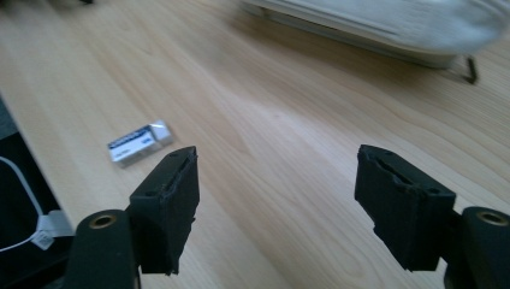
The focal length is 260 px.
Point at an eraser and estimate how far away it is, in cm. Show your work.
Location: (142, 141)
Edges: (111, 158), (168, 129)
Span in the image = √((168 − 111)² + (158 − 129)²) = 64 px
Real span ≈ 4.4 cm
Distance from the camera = focal length × real span / span in the image = 260 × 4.4 / 64 = 17.9 cm
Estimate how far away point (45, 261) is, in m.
0.256
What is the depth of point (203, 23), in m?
0.267
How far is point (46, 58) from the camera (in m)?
0.252
